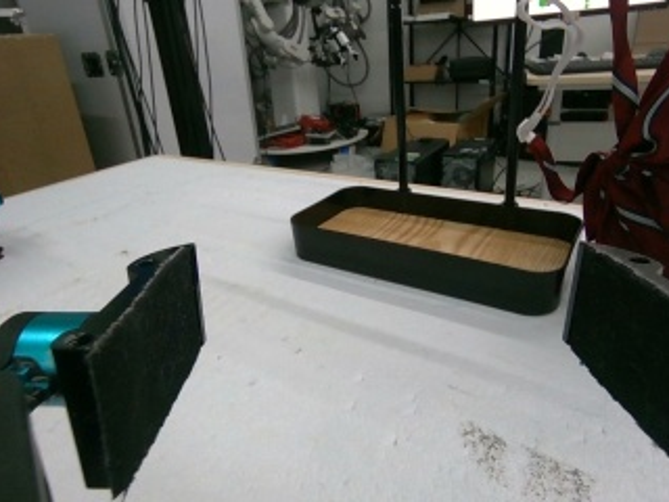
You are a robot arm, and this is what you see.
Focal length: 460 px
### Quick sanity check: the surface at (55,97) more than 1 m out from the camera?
Yes.

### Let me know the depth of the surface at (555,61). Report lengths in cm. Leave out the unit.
146.5

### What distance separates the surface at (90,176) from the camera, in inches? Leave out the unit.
25.8

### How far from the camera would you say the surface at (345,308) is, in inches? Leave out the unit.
11.4

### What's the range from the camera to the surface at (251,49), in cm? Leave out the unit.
290.0

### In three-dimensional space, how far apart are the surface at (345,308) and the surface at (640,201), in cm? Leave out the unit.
17.6

